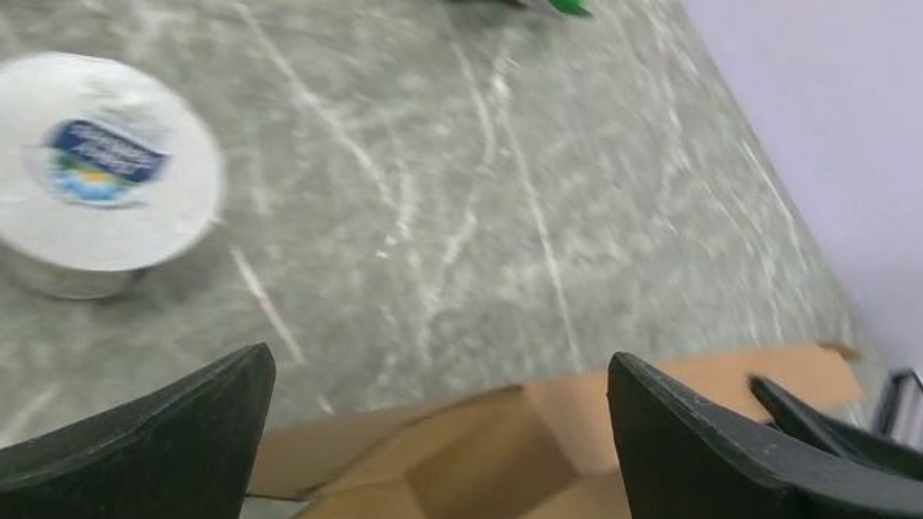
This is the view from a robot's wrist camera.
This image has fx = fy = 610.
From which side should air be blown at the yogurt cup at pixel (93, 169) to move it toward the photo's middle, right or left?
left

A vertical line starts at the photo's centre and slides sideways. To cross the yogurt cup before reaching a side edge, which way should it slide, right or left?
left

